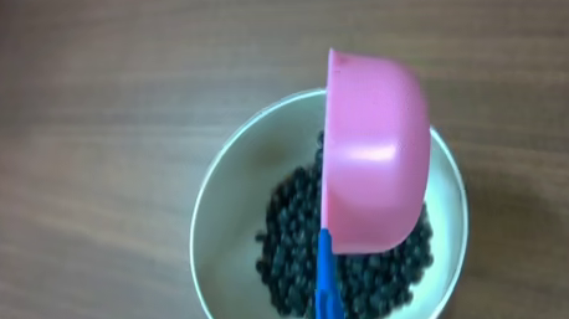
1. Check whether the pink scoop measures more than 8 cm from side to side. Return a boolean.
False
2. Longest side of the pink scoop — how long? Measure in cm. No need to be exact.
6 cm.
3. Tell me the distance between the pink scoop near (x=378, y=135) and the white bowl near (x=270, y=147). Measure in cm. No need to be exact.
17 cm.
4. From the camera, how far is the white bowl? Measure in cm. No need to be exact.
27 cm.
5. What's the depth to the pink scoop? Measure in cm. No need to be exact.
12 cm.
